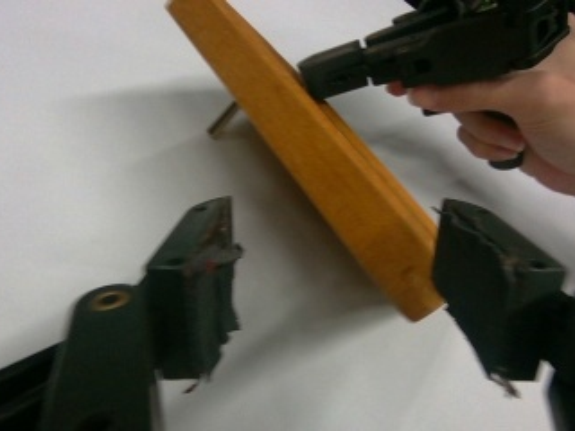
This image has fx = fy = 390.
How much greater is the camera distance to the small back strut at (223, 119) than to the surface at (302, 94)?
About 6.1cm
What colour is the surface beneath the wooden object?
white
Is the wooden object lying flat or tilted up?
tilted up
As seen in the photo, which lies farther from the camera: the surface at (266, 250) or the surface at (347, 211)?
The surface at (266, 250)
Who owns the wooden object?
I can't tell who owns it from the photo.
